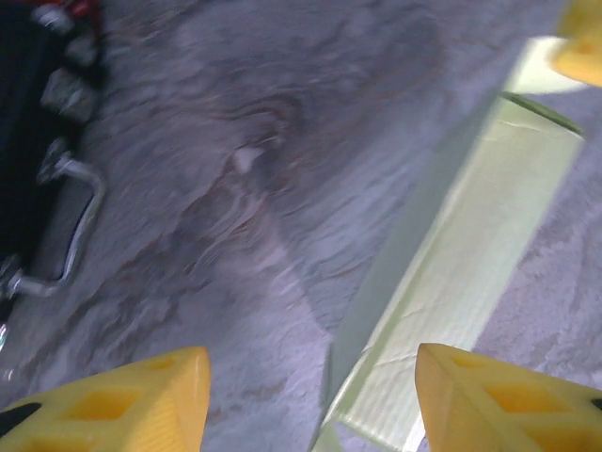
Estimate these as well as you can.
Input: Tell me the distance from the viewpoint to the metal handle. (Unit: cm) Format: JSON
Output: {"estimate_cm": 27.7}
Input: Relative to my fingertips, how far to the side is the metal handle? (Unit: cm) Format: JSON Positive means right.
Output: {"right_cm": -19.0}
